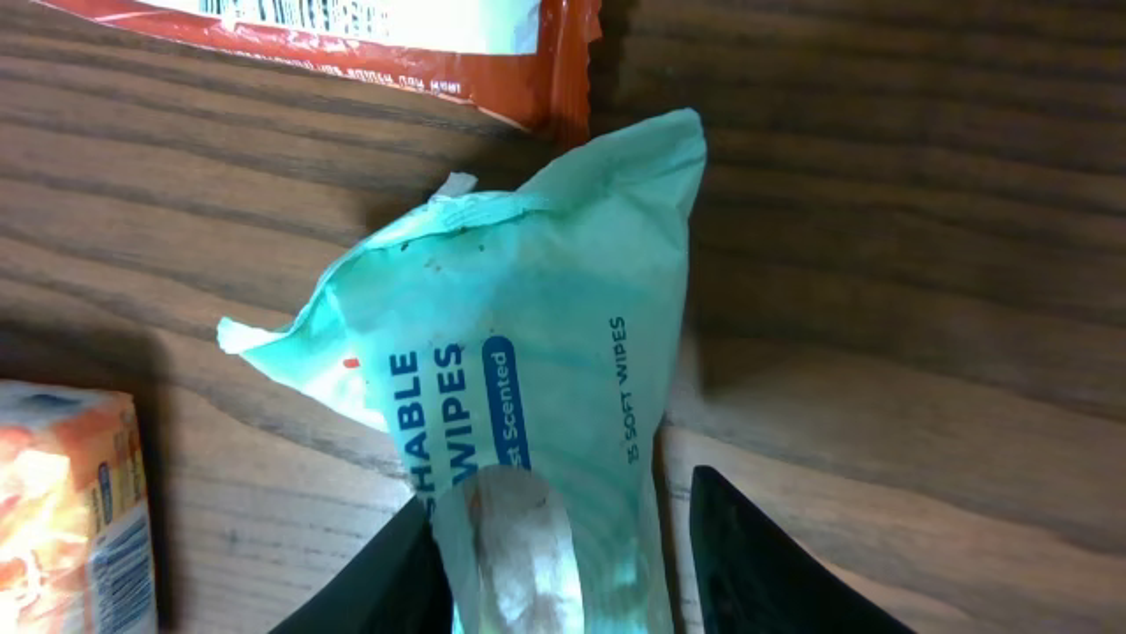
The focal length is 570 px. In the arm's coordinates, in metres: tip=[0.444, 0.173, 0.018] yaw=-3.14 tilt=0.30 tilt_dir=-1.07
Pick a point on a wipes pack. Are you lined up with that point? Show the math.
Wipes pack: pixel (482, 335)
Going straight down, the gripper lands at: (556, 524)
Gap right in the picture ≈ -0.008 m
Gap up in the picture ≈ 0.035 m
Picture right, in the arm's axes = (cos(yaw), sin(yaw)) = (cos(-3.14), sin(-3.14)) = (-1.000, -0.002)
Picture up, in the arm's axes = (-sin(yaw), cos(yaw)) = (0.002, -1.000)
Move = gap right · picture right + gap up · picture up = -0.008 · (-1.000, -0.002) + 0.035 · (0.002, -1.000) = (0.008, -0.035) m
New position = tip + move = (0.444, 0.173) + (0.008, -0.035) = (0.452, 0.138) m
Length of the move = √(0.008² + (-0.035)²) = 0.036 m
Lined up (within 0.02 m)? 0.036 ≥ 0.02, so no
